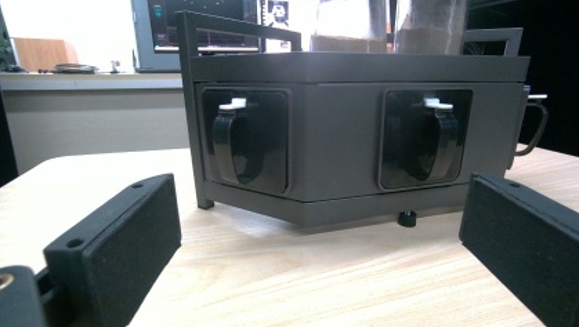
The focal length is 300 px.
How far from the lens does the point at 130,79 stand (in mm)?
1413

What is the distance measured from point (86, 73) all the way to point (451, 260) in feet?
5.345

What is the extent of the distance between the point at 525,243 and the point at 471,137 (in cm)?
21.0

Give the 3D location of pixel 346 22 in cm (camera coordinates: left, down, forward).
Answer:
(-5.3, -13.2, 28.0)

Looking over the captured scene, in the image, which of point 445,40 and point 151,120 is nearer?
point 445,40

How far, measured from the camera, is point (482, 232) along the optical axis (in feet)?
0.286

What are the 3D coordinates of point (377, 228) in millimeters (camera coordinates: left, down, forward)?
(-76, 56, 257)

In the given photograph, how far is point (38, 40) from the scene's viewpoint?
2831mm

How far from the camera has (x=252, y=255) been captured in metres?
0.213

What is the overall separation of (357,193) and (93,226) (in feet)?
0.635

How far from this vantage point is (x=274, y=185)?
0.224 metres

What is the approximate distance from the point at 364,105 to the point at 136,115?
1.523 m

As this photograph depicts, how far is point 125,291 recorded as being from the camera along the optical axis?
6.7cm

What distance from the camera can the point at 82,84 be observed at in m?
1.331

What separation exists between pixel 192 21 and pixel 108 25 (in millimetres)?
3319

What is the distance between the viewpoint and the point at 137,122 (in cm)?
150.1

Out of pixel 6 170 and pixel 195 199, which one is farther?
pixel 6 170

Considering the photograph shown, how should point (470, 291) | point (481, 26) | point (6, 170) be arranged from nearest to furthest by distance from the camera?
point (470, 291) < point (6, 170) < point (481, 26)

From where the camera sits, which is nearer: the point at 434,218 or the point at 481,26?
the point at 434,218

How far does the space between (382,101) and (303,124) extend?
0.215 ft

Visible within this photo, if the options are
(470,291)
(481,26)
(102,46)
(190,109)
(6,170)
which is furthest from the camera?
(102,46)

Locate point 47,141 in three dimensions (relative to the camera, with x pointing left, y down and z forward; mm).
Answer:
(1101, -101, 1361)

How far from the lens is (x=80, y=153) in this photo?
56.54 inches
